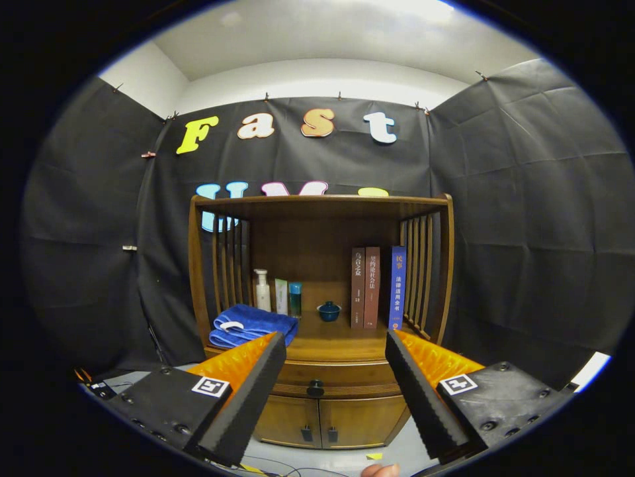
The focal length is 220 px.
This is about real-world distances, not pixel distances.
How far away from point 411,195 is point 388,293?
0.780 m

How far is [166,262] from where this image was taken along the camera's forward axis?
3.543 ft

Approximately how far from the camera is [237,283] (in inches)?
25.44

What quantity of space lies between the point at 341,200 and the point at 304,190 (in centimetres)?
72.4

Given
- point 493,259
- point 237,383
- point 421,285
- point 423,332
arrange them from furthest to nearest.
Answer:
point 493,259, point 421,285, point 423,332, point 237,383

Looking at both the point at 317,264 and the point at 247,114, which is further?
the point at 247,114

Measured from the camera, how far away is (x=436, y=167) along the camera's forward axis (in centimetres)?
108.4

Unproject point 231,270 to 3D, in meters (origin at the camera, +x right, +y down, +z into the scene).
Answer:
(-0.261, 0.107, 0.610)

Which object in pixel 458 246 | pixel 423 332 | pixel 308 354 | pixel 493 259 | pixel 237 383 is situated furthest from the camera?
pixel 458 246

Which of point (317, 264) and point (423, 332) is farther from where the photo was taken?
point (317, 264)

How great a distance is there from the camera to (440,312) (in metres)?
0.375

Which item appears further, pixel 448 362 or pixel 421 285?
pixel 421 285

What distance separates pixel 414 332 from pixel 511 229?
625 millimetres

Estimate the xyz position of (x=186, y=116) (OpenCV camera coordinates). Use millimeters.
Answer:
(-1003, -1051, 1133)

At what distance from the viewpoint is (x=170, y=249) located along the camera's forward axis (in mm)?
1080

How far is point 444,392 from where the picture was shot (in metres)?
0.050

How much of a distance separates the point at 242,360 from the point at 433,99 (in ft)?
6.074

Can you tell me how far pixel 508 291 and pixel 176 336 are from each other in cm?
182.7

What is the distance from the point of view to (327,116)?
113.9cm

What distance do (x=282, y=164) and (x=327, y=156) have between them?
0.818 feet

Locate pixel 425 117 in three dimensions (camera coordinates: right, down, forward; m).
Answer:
(0.718, -0.977, 1.136)

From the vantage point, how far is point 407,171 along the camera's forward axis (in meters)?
1.111

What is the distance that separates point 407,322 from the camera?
1.845 ft
